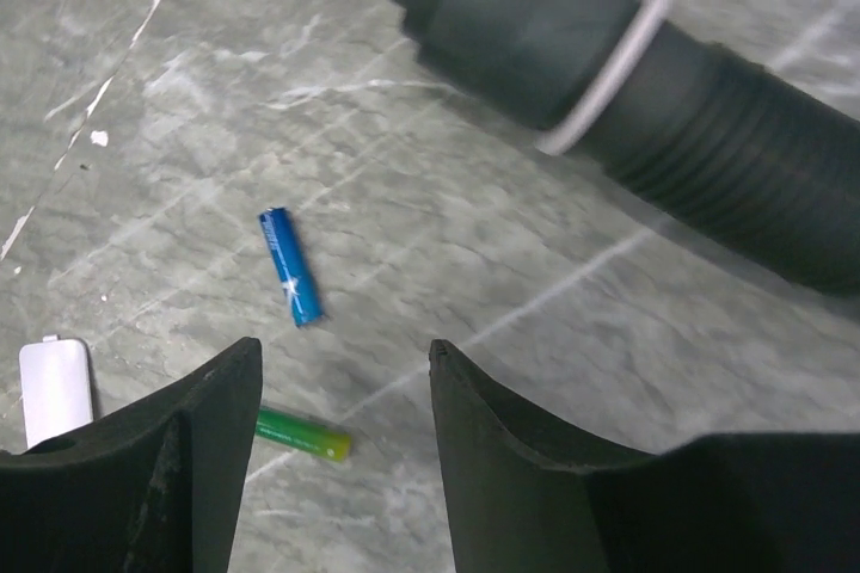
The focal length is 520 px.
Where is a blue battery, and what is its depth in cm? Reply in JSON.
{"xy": [277, 229], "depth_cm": 18.4}
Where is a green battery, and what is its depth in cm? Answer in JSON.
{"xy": [295, 432], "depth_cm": 18.8}
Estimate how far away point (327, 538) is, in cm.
19.9
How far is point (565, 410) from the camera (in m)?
0.190
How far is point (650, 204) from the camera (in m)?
0.184
